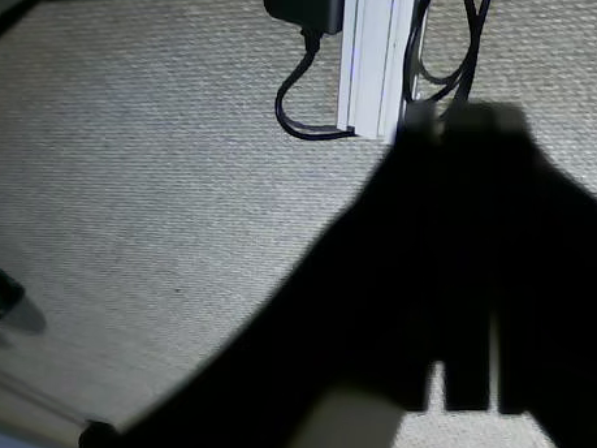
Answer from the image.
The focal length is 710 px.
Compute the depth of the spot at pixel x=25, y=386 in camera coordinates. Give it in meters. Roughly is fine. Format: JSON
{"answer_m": 1.51}
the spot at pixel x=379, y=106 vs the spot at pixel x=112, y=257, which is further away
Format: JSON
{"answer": "spot at pixel x=112, y=257"}
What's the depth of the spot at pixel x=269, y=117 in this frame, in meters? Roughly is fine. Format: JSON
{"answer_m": 0.78}
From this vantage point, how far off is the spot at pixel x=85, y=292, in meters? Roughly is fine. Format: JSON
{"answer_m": 1.19}
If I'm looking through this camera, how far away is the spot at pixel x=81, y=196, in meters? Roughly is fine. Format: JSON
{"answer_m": 1.02}
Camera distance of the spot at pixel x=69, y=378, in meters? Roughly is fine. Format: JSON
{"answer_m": 1.42}
